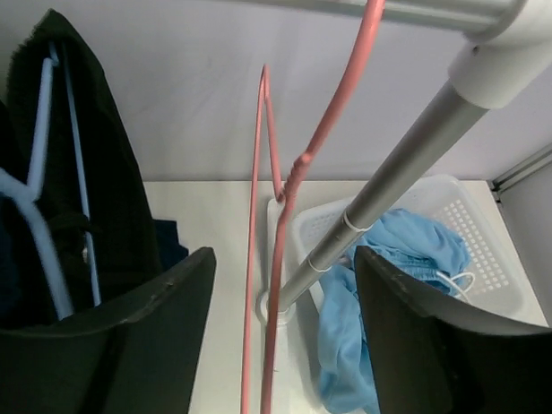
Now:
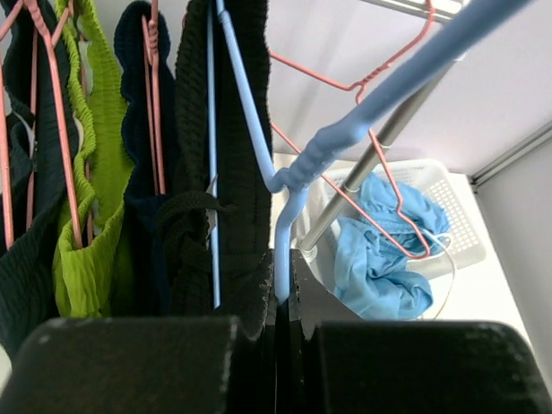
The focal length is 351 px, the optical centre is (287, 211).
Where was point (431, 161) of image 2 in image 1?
[443, 178]
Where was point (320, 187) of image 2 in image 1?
[294, 236]
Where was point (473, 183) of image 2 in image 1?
[495, 189]
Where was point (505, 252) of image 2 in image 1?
[540, 275]
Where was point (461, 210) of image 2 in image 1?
[484, 239]
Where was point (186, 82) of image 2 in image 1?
moved
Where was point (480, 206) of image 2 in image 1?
[506, 218]
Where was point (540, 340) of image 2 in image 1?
out of view
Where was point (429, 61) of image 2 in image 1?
moved
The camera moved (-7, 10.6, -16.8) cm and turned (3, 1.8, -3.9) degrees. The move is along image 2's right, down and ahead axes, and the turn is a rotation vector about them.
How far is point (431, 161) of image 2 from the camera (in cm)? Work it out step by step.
Same point in image 1: (443, 178)
Lens distortion: small
Without the rotation = (443, 178) rotated by (-3, -1.8, 3.9) degrees = (431, 207)
Parallax in y = 207 − 161 = 46 px
Pixels from centre = 207 − 211 = -4 px
Depth = (focal length × move down − pixels from centre × move ahead) ÷ parallax = (351 × 10.6 − (-4) × (-16.8)) ÷ 46 = (3720.6 − 67.2) ÷ 46 = 3653.4 ÷ 46 = 79.4 cm
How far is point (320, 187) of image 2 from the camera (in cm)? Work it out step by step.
Same point in image 1: (294, 236)
Lens distortion: small
Without the rotation = (294, 236) rotated by (-3, -1.8, 3.9) degrees = (281, 255)
Parallax in y = 255 − 187 = 68 px
Pixels from centre = 255 − 211 = 44 px
Depth = (focal length × move down − pixels from centre × move ahead) ÷ parallax = (351 × 10.6 − 44 × (-16.8)) ÷ 68 = (3720.6 − (-739.2)) ÷ 68 = 4459.8 ÷ 68 = 65.6 cm
